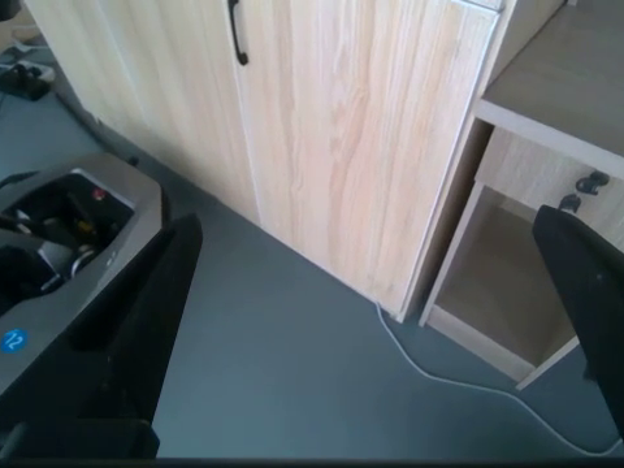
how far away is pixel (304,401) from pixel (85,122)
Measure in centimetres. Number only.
114

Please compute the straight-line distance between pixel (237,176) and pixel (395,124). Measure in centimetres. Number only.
49

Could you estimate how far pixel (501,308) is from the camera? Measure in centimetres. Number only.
98

